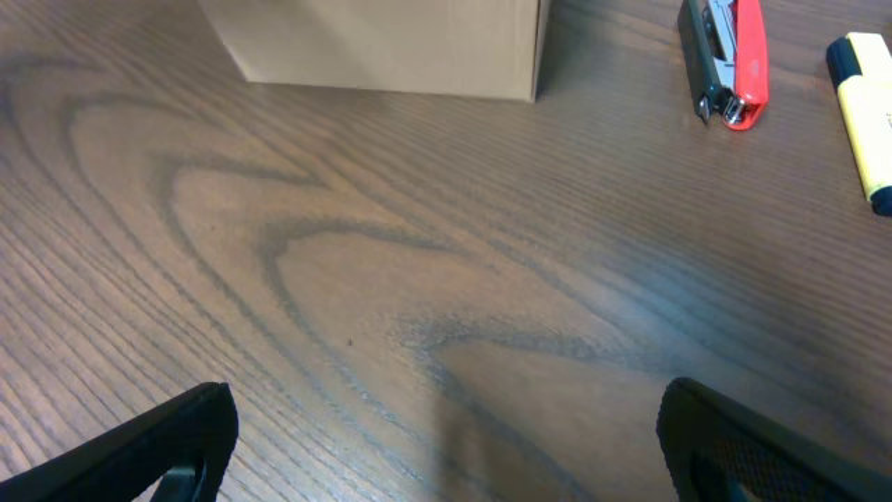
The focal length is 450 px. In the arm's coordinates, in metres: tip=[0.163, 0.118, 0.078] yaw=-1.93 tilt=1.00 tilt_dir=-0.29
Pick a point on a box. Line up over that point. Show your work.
Box: at (413, 46)
Spot straight below the gripper: (467, 468)
Gap right in the picture ≈ -0.022 m
Gap up in the picture ≈ 0.202 m
Picture right, in the arm's axes = (cos(yaw), sin(yaw)) = (cos(-1.93), sin(-1.93)) = (-0.352, -0.936)
Picture up, in the arm's axes = (-sin(yaw), cos(yaw)) = (0.936, -0.352)
Move = gap right * picture right + gap up * picture up = -0.022 * (-0.352, -0.936) + 0.202 * (0.936, -0.352) = (0.197, -0.051) m
New position = tip + move = (0.163, 0.118) + (0.197, -0.051) = (0.360, 0.067) m
Length of the move = sqrt(0.197^2 + (-0.051)^2) = 0.203 m
Already lined up (within 0.02 m)? 0.203 >= 0.02, so no
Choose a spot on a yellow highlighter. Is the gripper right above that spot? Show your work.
Yellow highlighter: at (859, 60)
Spot straight below the gripper: (467, 468)
Gap right in the picture ≈ 0.215 m
Gap up in the picture ≈ 0.193 m
Picture right, in the arm's axes = (cos(yaw), sin(yaw)) = (cos(-1.93), sin(-1.93)) = (-0.352, -0.936)
Picture up, in the arm's axes = (-sin(yaw), cos(yaw)) = (0.936, -0.352)
Move = gap right * picture right + gap up * picture up = 0.215 * (-0.352, -0.936) + 0.193 * (0.936, -0.352) = (0.105, -0.269) m
New position = tip + move = (0.163, 0.118) + (0.105, -0.269) = (0.268, -0.151) m
Length of the move = sqrt(0.105^2 + (-0.269)^2) = 0.289 m
Lined up (within 0.02 m)? 0.289 >= 0.02, so no
